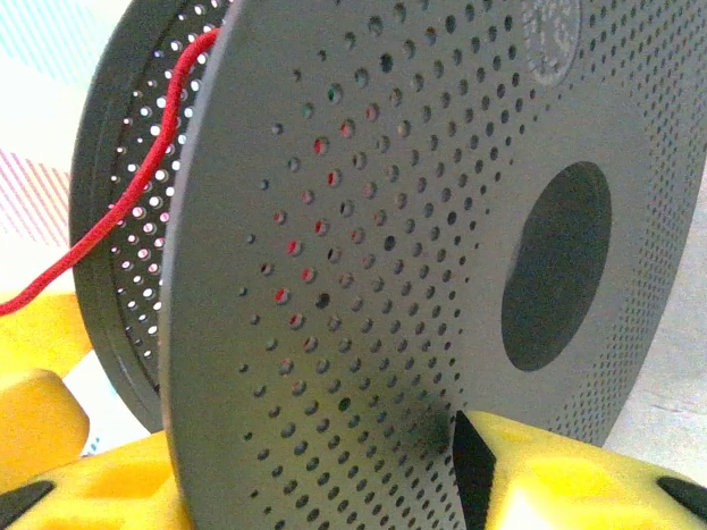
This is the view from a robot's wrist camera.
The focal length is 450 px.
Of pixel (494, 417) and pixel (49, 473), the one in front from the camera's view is pixel (49, 473).
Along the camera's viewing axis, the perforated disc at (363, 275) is 7.1 cm out.
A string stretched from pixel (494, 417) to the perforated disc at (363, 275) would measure 4.1 cm.
